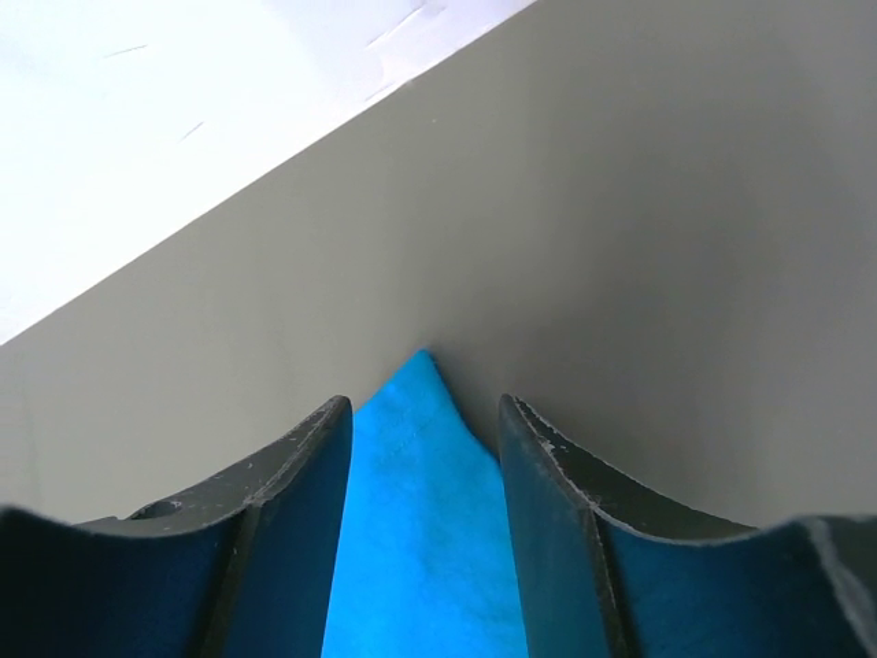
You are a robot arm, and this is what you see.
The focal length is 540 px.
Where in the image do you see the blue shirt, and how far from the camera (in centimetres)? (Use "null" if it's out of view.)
<425, 549>, 16.4 centimeters

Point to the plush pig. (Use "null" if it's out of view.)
null

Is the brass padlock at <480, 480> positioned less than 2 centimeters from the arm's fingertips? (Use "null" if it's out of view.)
null

